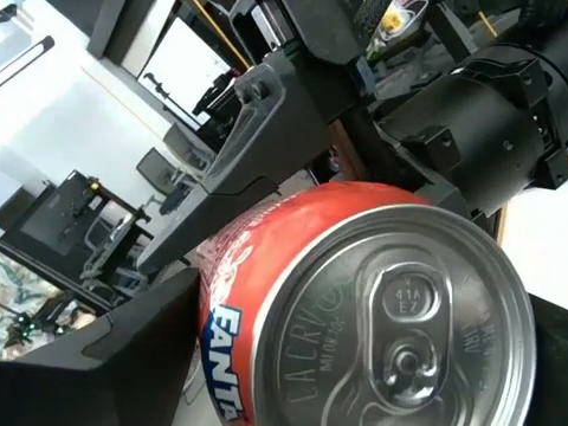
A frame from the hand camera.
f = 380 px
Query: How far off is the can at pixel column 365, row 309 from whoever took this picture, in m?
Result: 0.071 m
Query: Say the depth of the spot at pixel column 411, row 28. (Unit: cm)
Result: 155.8 cm
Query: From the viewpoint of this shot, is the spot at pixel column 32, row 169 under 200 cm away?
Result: No
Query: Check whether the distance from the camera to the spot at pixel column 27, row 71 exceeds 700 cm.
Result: No
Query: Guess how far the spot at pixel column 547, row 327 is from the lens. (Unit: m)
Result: 0.068 m
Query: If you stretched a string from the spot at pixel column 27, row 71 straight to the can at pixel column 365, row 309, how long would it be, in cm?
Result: 431.1 cm
